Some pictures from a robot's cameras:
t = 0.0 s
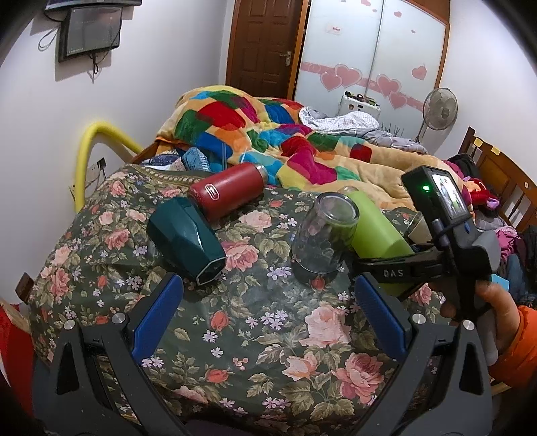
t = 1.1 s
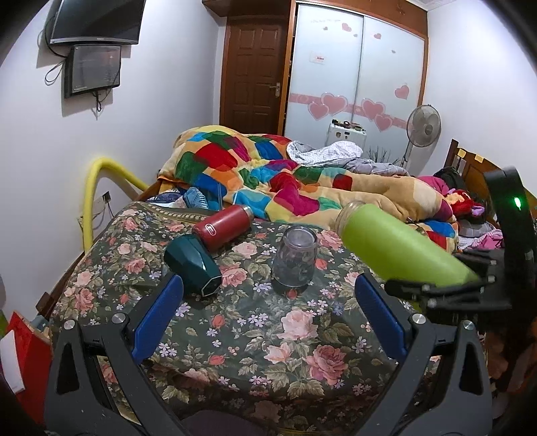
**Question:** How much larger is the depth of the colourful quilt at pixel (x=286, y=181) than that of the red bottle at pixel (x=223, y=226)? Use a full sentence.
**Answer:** Taking the red bottle at pixel (x=223, y=226) as the reference, the colourful quilt at pixel (x=286, y=181) is farther away by 383 millimetres.

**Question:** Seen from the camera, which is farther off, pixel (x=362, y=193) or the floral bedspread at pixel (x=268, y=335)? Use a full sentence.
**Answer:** Comparing the floral bedspread at pixel (x=268, y=335) and pixel (x=362, y=193), the more distant object is pixel (x=362, y=193).

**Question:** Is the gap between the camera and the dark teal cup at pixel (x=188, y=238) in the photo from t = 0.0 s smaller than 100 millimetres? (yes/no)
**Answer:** No

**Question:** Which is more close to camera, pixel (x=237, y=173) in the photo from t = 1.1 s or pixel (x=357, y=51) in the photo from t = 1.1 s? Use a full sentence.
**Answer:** Out of pixel (x=237, y=173) in the photo from t = 1.1 s and pixel (x=357, y=51) in the photo from t = 1.1 s, closest to the camera is pixel (x=237, y=173) in the photo from t = 1.1 s.

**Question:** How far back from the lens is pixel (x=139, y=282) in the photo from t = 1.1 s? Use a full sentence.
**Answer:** Pixel (x=139, y=282) in the photo from t = 1.1 s appears at a camera distance of 340 millimetres.

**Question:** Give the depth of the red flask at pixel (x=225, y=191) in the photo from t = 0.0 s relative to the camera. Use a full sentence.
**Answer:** The depth of the red flask at pixel (x=225, y=191) in the photo from t = 0.0 s is 275 millimetres.

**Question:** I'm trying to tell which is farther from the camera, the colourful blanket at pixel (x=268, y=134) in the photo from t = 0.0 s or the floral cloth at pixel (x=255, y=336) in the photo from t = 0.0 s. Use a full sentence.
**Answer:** Seen from the camera, of the colourful blanket at pixel (x=268, y=134) in the photo from t = 0.0 s and the floral cloth at pixel (x=255, y=336) in the photo from t = 0.0 s the further one is the colourful blanket.

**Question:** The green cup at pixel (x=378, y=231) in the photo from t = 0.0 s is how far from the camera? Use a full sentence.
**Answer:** In camera coordinates, the green cup at pixel (x=378, y=231) in the photo from t = 0.0 s has a depth of 233 millimetres.

